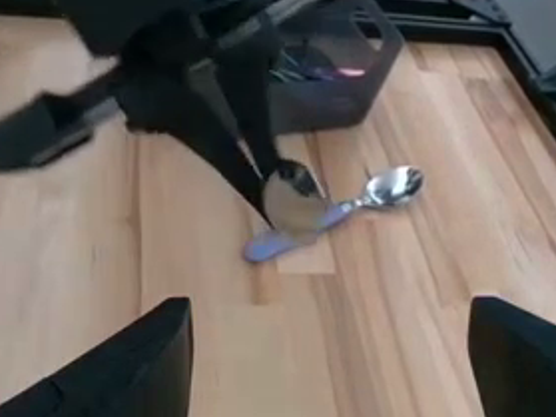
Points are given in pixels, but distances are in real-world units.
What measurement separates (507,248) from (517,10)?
2.627 meters

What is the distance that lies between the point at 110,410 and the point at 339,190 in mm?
464

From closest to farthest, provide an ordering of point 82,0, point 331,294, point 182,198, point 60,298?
point 82,0
point 60,298
point 331,294
point 182,198

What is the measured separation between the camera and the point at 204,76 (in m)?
0.264

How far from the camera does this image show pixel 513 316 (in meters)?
0.097

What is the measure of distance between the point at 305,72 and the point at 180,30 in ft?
0.995

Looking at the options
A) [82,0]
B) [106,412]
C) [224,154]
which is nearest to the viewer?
[106,412]

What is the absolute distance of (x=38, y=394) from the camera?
70mm

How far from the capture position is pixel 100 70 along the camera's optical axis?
0.576 metres

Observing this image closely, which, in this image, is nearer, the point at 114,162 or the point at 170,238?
the point at 170,238

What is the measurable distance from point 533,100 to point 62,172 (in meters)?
0.465

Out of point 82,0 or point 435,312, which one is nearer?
point 82,0

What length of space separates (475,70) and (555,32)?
232.8 centimetres

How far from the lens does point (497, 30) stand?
722 mm

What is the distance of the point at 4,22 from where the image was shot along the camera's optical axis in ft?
1.977

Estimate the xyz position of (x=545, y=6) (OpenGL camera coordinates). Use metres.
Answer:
(1.203, 0.908, -2.895)

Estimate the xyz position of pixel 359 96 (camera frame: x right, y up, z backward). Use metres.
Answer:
(0.070, 0.096, -0.557)

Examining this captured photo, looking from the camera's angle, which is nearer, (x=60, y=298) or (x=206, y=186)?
(x=60, y=298)

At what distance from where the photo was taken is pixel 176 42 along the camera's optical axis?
25.8 cm

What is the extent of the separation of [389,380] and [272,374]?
0.075 meters

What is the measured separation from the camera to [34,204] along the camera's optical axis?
45.7cm

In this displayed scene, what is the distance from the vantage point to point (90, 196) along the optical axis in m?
0.472

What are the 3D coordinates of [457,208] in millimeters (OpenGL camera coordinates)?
(148, 0, -533)
